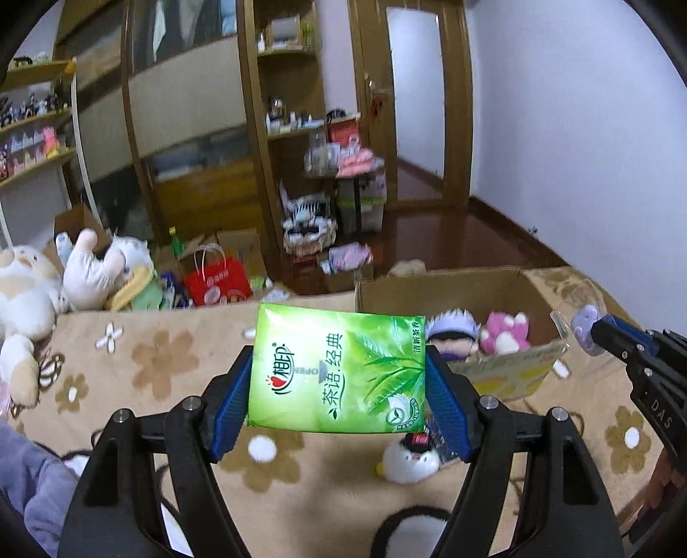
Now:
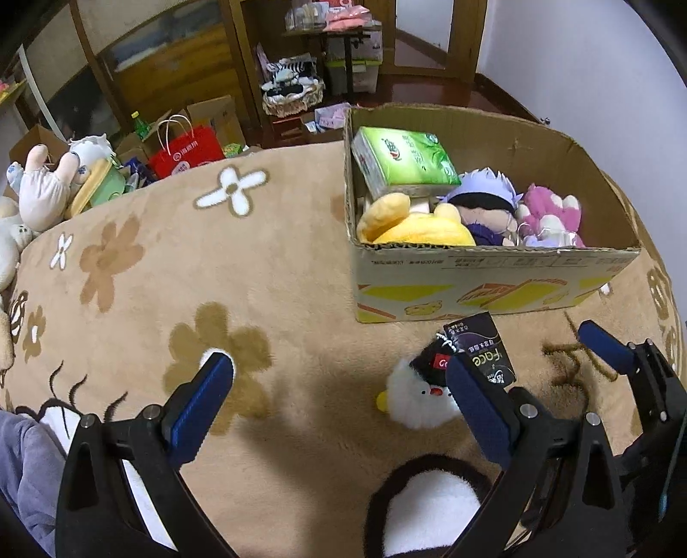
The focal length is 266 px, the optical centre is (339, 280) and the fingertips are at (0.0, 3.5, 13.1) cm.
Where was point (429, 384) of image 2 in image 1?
[412, 452]
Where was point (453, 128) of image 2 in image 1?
[431, 286]
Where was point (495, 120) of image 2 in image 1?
[460, 275]
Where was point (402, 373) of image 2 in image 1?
[392, 446]
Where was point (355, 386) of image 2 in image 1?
[361, 458]
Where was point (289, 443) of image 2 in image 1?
[313, 497]
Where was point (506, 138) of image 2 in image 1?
[470, 283]
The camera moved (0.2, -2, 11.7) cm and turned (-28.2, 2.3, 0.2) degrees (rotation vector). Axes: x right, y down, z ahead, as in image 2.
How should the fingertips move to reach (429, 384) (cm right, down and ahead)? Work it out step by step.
Match in image 1: (412, 452)
Lens distortion: too large to triangulate
Depth ≈ 15.8 cm
Right of the camera ≈ 5.9 cm
Down from the camera ≈ 6.9 cm
Offset = (right, down, depth) - fingertips = (5.9, 6.9, 15.8) - (0.0, 3.5, 13.1) = (5.9, 3.4, 2.7) cm
Between the fingers? no
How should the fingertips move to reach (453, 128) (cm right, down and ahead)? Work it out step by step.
Match in image 1: (431, 286)
Lens distortion: too large to triangulate
Depth ≈ 18.9 cm
Right of the camera ≈ 9.9 cm
Down from the camera ≈ -13.4 cm
Offset = (right, down, depth) - fingertips = (9.9, -13.4, 18.9) - (0.0, 3.5, 13.1) = (9.9, -16.9, 5.8) cm
Between the fingers? no
